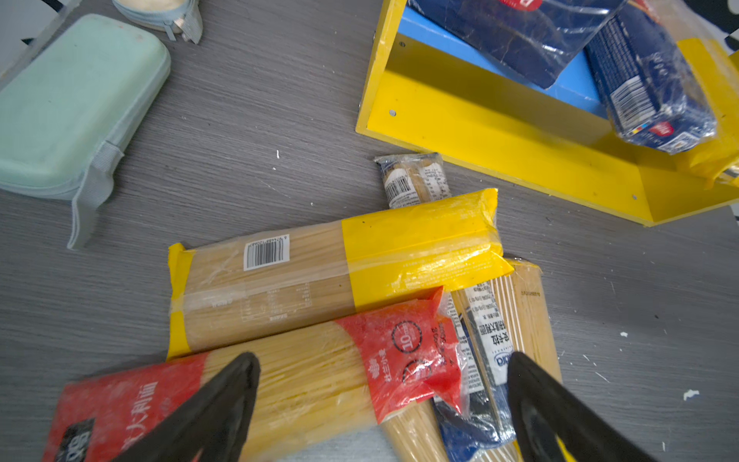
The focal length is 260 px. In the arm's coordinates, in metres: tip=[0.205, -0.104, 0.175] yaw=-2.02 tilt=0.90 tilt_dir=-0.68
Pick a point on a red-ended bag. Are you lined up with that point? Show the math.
Red-ended bag: pixel (320, 360)
Going straight down, the gripper lands at: (338, 355)
Gap right in the picture ≈ -0.012 m
Gap up in the picture ≈ -0.003 m
Picture right, in the arm's axes = (cos(yaw), sin(yaw)) = (cos(-2.02), sin(-2.02)) = (-0.434, -0.901)
Picture up, in the arm's axes = (-sin(yaw), cos(yaw)) = (0.901, -0.434)
Move = gap right × picture right + gap up × picture up = -0.012 × (-0.434, -0.901) + (-0.003) × (0.901, -0.434) = (0.003, 0.012) m
Target = tip + move = (0.205, -0.104) + (0.003, 0.012) = (0.208, -0.092) m
Length of the move = √(0.003² + 0.012²) = 0.012 m
Lined up (within 0.02 m)? 0.012 < 0.02, so yes
